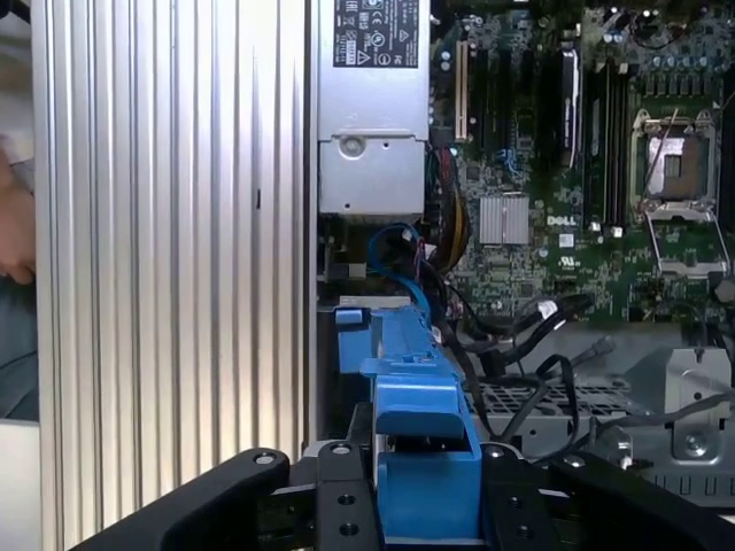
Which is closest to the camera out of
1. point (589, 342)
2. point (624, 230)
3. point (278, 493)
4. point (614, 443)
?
point (278, 493)

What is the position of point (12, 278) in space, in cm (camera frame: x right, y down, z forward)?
(-53.2, -0.4, 67.0)

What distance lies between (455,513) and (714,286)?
0.430 m

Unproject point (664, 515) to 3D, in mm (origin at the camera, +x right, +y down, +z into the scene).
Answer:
(56, 45, 85)

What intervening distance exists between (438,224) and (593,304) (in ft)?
0.548

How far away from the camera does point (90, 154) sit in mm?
442

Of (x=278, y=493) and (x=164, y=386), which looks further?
(x=164, y=386)

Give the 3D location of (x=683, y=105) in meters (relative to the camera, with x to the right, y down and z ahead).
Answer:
(0.284, -0.159, 0.404)

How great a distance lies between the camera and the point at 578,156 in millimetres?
407

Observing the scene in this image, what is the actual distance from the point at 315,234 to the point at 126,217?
0.270 m

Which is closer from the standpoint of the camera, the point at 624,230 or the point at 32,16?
the point at 624,230

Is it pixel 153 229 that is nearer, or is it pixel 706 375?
pixel 706 375

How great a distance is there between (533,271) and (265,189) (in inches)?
10.37

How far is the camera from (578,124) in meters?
0.339

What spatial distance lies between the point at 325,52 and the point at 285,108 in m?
0.183

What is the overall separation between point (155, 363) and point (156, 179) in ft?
0.593

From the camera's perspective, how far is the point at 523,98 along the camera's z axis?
40.6 centimetres

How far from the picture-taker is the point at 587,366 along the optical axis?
428 mm

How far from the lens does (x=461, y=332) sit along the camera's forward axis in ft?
1.403

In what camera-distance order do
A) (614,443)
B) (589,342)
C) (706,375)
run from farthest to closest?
(589,342), (706,375), (614,443)

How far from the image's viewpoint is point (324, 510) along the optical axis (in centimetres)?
8.6

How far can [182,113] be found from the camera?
43.6 cm

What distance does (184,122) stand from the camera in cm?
43.6
